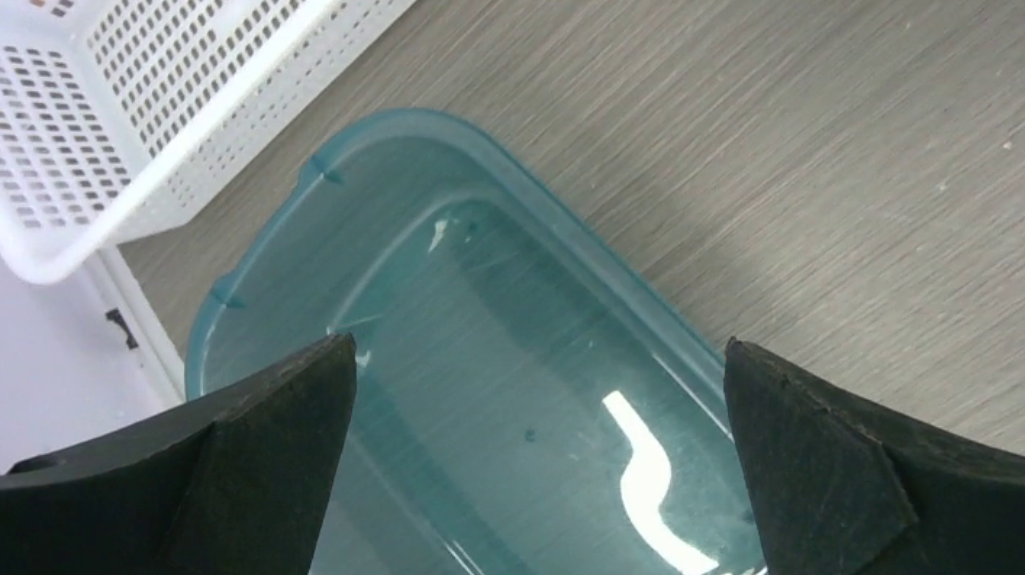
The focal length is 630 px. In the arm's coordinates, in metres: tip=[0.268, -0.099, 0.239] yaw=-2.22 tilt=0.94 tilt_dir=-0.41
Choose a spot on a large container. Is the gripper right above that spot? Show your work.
Large container: at (538, 497)
Where the gripper would land: (640, 322)
Error right in the image ≈ -0.078 m
Error up in the image ≈ -0.113 m
Image right, in the arm's axes = (cos(yaw), sin(yaw)) = (cos(-2.22), sin(-2.22)) = (-0.605, -0.797)
Image up, in the arm's axes = (-sin(yaw), cos(yaw)) = (0.797, -0.605)
Move = error right * image right + error up * image up = -0.078 * (-0.605, -0.797) + (-0.113) * (0.797, -0.605) = (-0.043, 0.131) m
Goal = tip + move = (0.268, -0.099) + (-0.043, 0.131) = (0.225, 0.032) m
Length of the move = sqrt((-0.043)^2 + 0.131^2) = 0.138 m
Lined up (within 0.02 m)? 0.138 >= 0.02, so no
